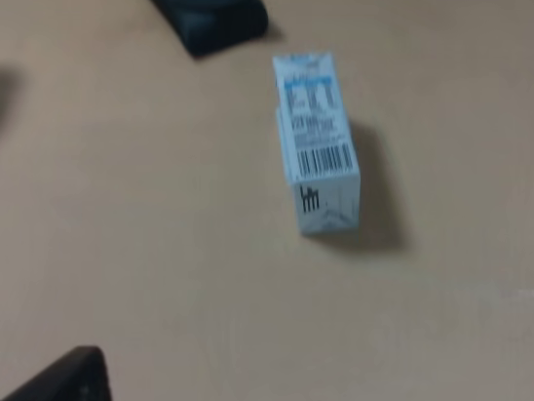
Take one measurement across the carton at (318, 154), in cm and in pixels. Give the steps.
Actual size ≈ 12.4 cm
Edge pixels: (302, 55), (332, 231)
Size in the image = √((332 − 302)² + (231 − 55)²) = 179 px
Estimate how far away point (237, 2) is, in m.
0.482
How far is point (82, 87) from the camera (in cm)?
49.4
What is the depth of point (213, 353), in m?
0.364
